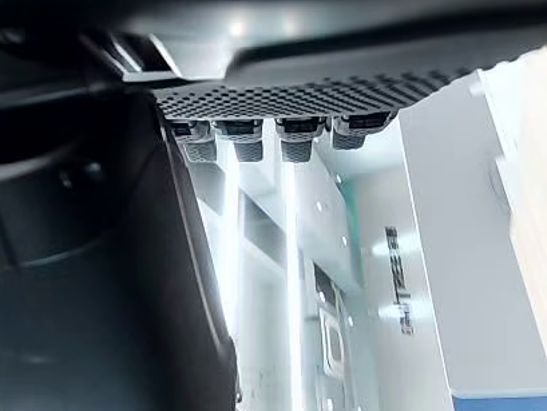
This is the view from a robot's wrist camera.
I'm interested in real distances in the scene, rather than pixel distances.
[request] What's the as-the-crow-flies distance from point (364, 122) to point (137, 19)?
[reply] 88 mm
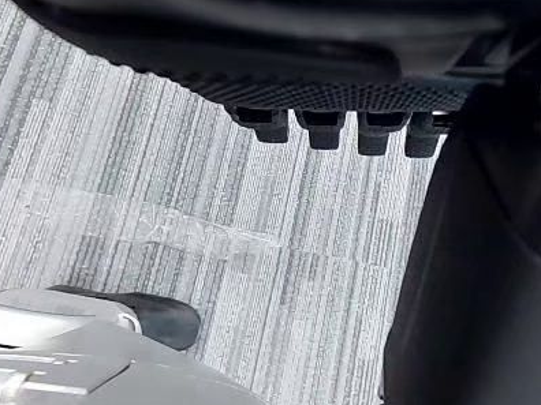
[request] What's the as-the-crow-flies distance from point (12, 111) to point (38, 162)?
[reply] 79 mm
